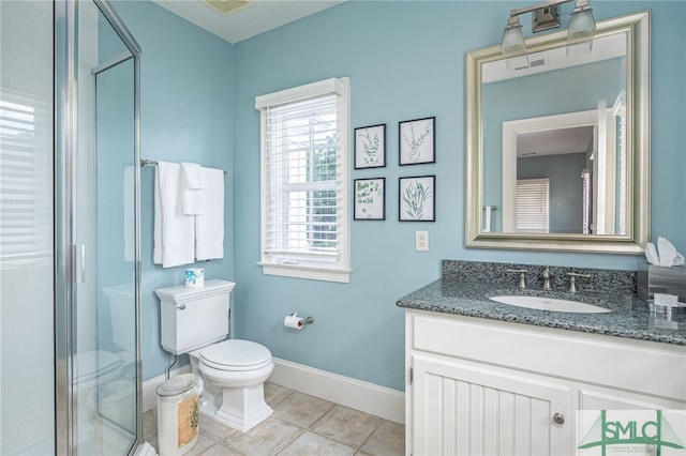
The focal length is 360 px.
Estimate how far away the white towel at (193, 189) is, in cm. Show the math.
Opposite edges: (192, 162), (192, 215)
Actual size ~ 34.3 cm
Apparent size = 215 - 162 = 53 px
Distance from the camera = focal length * actual size / apparent size = 360 * 34.3 / 53 = 233.0 cm
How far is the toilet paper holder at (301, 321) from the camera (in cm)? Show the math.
Opposite edges: (285, 316), (312, 323)
Actual size ~ 18.5 cm
Apparent size = sqrt((312 - 285)**2 + (323 - 316)**2) = 28 px
Distance from the camera = focal length * actual size / apparent size = 360 * 18.5 / 28 = 237.9 cm
